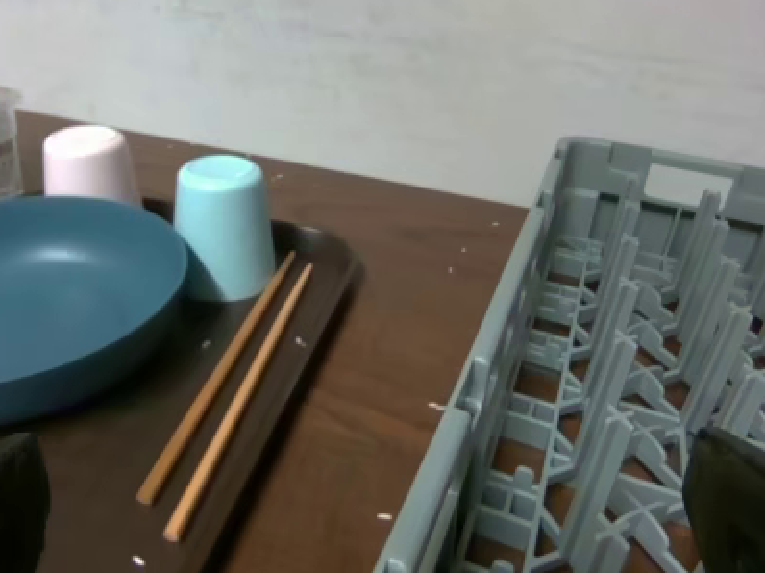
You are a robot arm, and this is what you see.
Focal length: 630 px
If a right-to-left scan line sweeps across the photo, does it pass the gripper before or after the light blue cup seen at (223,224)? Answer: Before.
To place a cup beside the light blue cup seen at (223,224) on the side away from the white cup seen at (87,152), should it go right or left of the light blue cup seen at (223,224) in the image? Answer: Right.
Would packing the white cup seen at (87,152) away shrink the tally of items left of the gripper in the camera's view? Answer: Yes.
